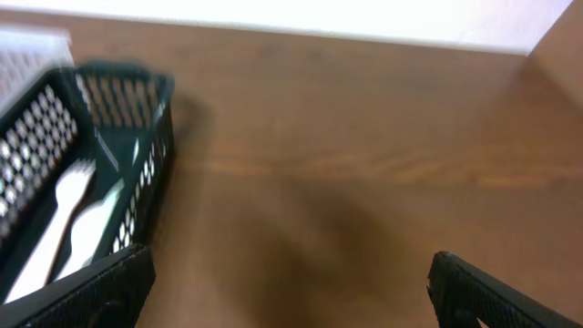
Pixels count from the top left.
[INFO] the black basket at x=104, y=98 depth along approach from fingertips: 24.5cm
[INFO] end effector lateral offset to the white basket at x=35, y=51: Left by 28.3cm
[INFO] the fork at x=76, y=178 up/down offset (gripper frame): Down by 6.6cm
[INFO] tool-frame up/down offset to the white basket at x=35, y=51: Up by 4.9cm
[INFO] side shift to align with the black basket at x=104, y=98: Left by 20.2cm
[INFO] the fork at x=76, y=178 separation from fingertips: 29.5cm
